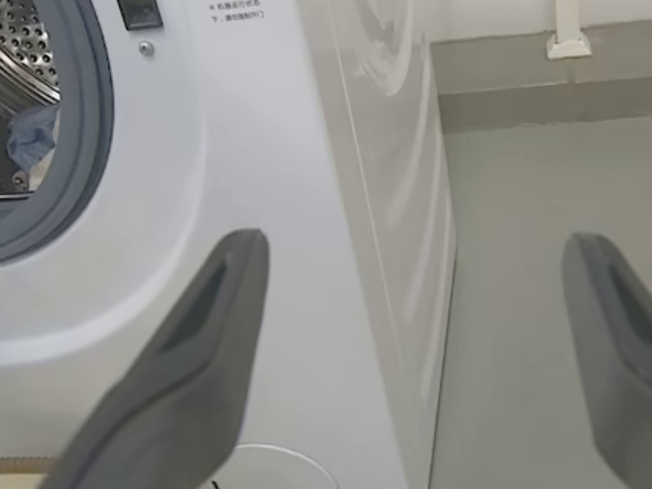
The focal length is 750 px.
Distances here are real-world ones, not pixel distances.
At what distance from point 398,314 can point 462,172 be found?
0.616 meters

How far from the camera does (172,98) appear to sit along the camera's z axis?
45.2cm

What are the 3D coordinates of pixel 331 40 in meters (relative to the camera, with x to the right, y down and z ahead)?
(0.001, -0.121, 0.437)

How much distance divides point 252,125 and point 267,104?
17 millimetres

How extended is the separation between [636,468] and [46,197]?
486 millimetres

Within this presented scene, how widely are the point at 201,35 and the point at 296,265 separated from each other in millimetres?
156

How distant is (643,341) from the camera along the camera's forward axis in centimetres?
9.0

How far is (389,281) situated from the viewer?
1.792 feet

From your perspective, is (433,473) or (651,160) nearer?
(433,473)

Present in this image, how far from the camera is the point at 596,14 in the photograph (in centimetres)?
135.2

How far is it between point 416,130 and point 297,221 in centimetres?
29.2

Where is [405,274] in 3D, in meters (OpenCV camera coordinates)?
(0.063, 0.024, 0.609)

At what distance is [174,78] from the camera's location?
444 mm

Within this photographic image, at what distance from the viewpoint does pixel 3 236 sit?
546 millimetres

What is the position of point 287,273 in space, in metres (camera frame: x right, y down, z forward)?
(-0.026, 0.018, 0.487)

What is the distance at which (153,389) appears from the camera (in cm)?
8.2

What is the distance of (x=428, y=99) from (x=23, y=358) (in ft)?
1.549

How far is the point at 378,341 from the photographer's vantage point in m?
0.519

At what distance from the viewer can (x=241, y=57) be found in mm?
407
